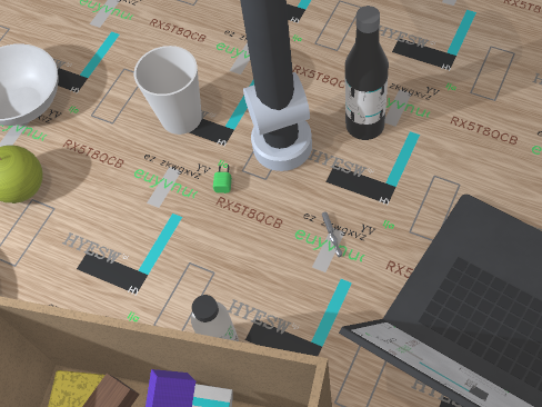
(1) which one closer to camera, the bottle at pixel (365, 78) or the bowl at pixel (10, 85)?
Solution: the bottle
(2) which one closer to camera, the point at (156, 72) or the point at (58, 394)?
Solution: the point at (58, 394)
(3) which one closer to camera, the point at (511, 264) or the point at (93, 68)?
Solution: the point at (511, 264)
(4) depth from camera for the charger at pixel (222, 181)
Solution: 108.7 centimetres
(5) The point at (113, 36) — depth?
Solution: 127.9 centimetres
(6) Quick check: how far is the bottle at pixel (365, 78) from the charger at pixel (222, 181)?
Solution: 25.4 centimetres
